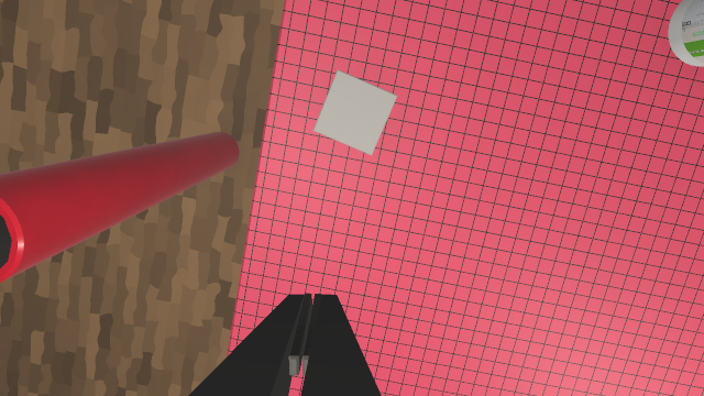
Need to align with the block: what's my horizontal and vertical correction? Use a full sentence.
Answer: To face the block head-on, the hand should translate 0.012 meters right and 0.042 meters up.
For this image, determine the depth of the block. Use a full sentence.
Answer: The block is at a depth of 0.327 meters.
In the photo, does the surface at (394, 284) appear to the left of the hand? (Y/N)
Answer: N
